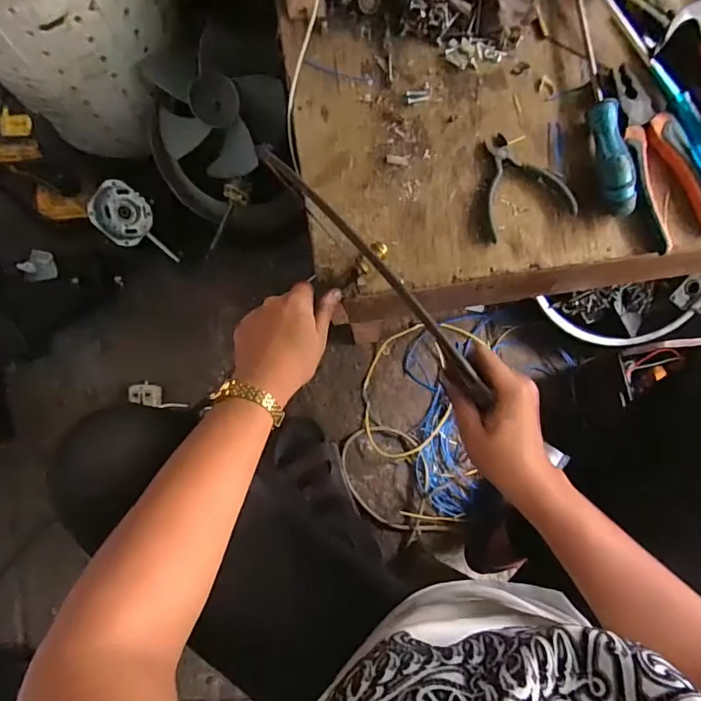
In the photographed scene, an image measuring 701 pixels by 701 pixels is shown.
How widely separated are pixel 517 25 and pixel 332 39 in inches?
7.42

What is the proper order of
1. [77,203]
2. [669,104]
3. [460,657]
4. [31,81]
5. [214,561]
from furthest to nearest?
[77,203]
[31,81]
[669,104]
[214,561]
[460,657]

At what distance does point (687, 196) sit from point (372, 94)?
0.331 meters

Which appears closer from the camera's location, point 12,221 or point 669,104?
point 669,104

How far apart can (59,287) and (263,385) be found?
55.4 cm

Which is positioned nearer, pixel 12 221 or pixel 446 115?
pixel 446 115

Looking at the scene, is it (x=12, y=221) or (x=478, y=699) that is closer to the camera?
(x=478, y=699)

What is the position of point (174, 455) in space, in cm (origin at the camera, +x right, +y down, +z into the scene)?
(-12.6, 7.9, 35.3)

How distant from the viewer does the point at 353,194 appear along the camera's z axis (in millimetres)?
501

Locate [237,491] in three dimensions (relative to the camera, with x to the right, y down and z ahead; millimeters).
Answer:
(-83, 109, 359)

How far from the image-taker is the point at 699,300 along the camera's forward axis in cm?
69.8

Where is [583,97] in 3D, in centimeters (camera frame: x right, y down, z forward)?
(23.9, -25.2, 50.5)

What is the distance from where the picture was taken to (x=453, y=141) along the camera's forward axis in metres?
0.508

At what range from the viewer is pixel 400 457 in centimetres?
76.8

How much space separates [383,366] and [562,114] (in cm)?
42.9

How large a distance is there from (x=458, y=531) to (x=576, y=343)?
358mm

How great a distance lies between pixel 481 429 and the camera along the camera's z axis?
370mm

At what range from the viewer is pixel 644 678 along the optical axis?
223 millimetres

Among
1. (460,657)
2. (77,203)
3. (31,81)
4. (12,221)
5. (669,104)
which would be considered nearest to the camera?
(460,657)

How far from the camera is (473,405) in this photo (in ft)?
1.212

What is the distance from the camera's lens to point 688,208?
480 mm

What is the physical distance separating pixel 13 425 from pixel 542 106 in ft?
2.878

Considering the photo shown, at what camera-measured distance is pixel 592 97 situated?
1.639ft
